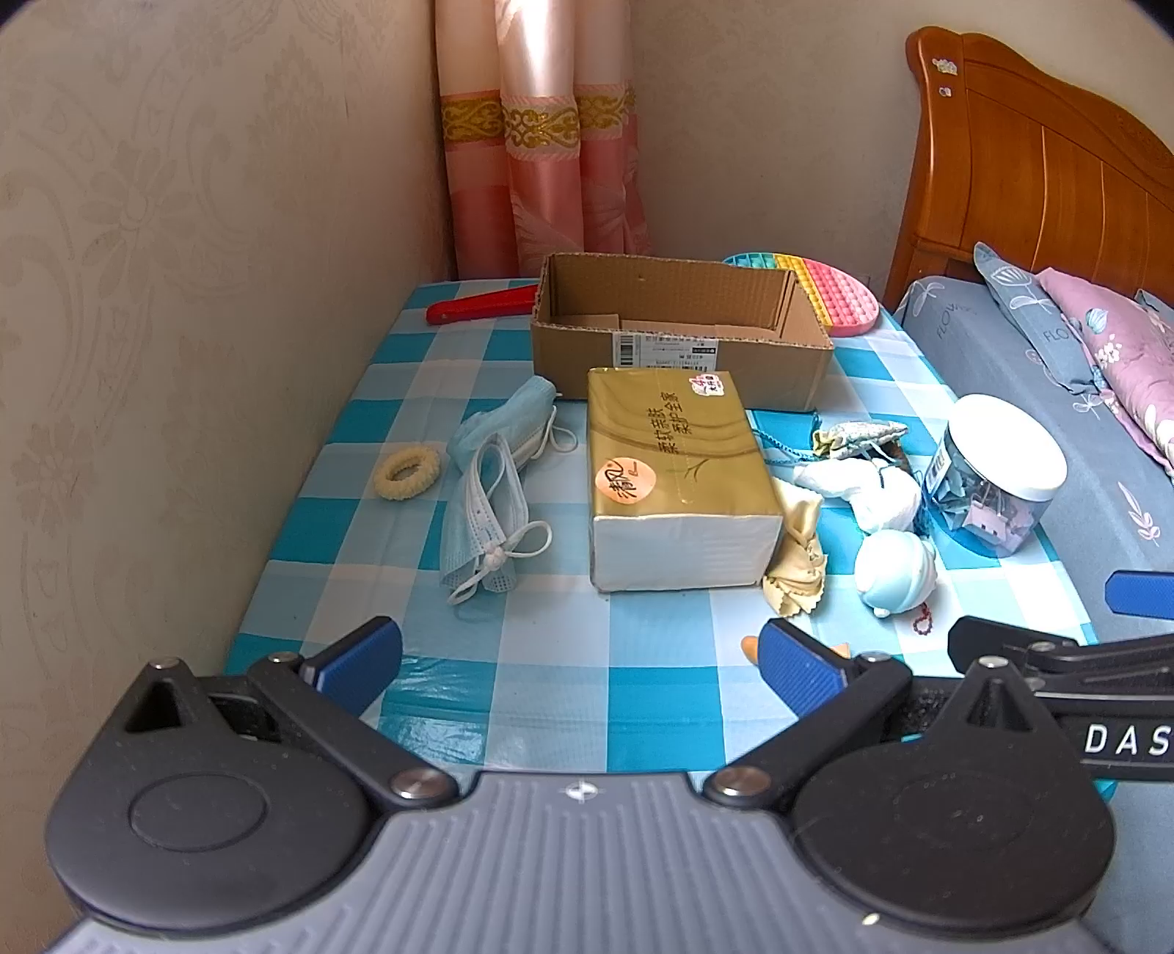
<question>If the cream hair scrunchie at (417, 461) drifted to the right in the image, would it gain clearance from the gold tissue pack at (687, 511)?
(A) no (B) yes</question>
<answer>(A) no</answer>
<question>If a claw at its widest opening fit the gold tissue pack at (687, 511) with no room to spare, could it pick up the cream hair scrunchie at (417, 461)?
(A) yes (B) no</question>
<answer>(A) yes</answer>
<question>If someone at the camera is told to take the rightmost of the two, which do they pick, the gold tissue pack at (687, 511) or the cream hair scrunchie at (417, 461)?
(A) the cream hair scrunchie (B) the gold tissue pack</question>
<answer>(B) the gold tissue pack</answer>
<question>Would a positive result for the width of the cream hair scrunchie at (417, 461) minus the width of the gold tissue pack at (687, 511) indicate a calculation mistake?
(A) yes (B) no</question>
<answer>(A) yes</answer>
